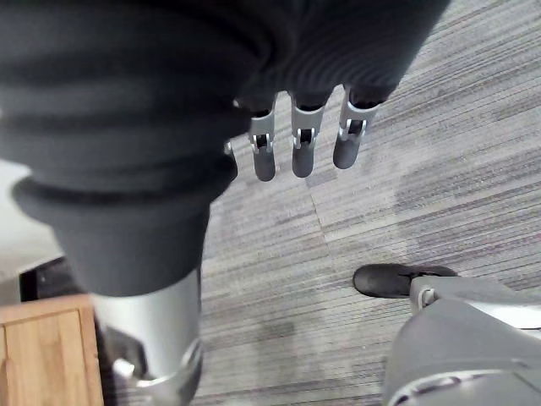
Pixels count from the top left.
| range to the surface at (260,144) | 16.4 cm |
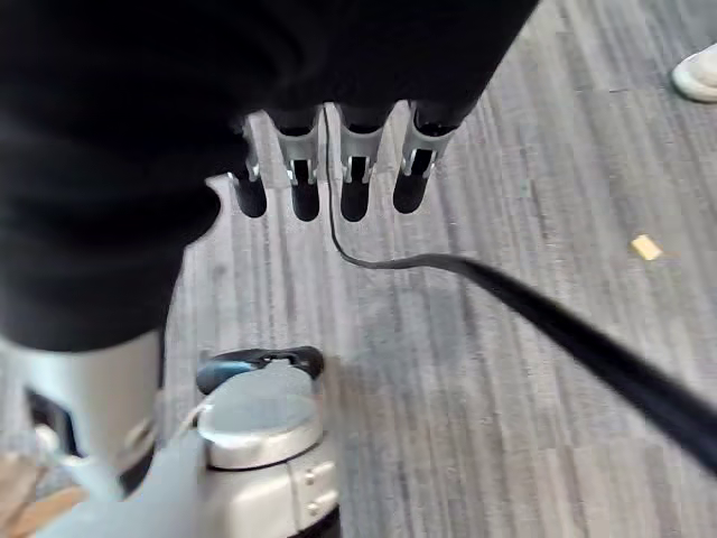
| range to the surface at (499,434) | 54.6 cm |
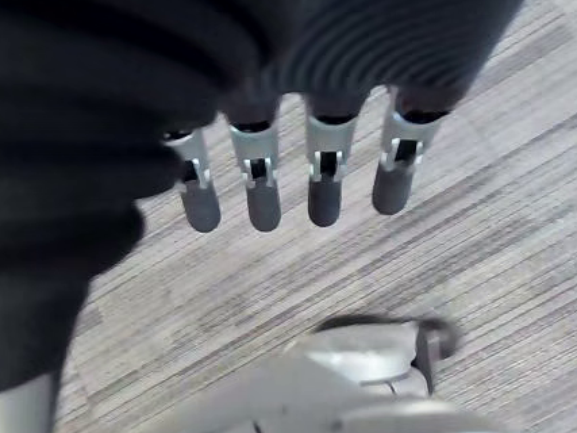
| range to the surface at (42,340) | 7.4 cm |
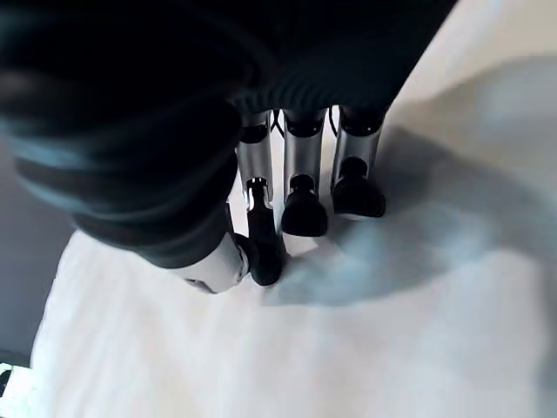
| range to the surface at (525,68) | 11.2 cm |
